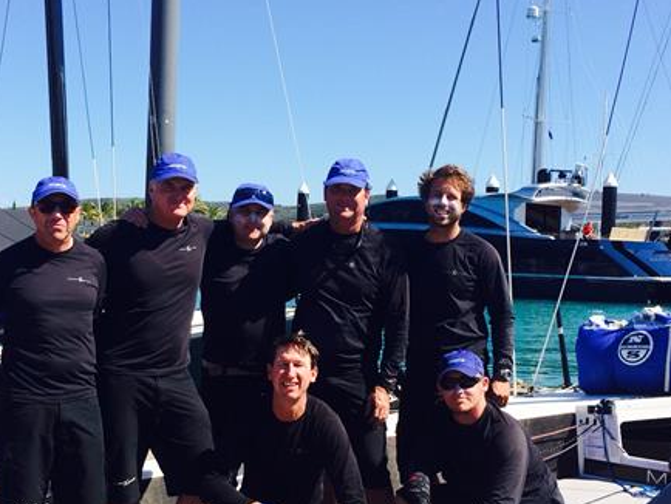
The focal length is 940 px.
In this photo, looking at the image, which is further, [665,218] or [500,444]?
[665,218]

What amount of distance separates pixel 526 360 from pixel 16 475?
64.0 feet

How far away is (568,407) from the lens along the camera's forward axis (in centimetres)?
632

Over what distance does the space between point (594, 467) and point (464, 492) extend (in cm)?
269

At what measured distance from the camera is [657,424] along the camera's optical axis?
641cm

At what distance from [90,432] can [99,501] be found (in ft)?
0.93

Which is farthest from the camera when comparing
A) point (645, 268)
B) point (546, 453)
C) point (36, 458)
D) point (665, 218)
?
point (665, 218)

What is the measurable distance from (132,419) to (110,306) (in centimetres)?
47

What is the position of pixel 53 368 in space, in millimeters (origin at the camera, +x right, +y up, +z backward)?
(-1082, -448, -3530)

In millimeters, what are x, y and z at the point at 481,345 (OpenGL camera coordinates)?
(664, -429, -4359)

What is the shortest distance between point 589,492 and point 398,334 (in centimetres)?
247

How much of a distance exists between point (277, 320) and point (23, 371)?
1.09 m

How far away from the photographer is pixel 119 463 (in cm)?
376

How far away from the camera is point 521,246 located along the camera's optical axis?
36284 mm

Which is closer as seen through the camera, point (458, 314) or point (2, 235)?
point (458, 314)

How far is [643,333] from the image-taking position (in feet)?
21.9

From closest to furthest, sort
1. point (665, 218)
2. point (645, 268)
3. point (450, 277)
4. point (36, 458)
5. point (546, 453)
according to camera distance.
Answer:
1. point (36, 458)
2. point (450, 277)
3. point (546, 453)
4. point (645, 268)
5. point (665, 218)

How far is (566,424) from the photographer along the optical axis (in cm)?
627

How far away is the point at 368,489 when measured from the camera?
4.30 metres

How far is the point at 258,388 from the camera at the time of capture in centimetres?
397

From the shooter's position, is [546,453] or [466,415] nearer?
[466,415]

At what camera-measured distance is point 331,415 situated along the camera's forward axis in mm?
3674

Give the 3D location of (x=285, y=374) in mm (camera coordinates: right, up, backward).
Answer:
(-191, -465, -3540)
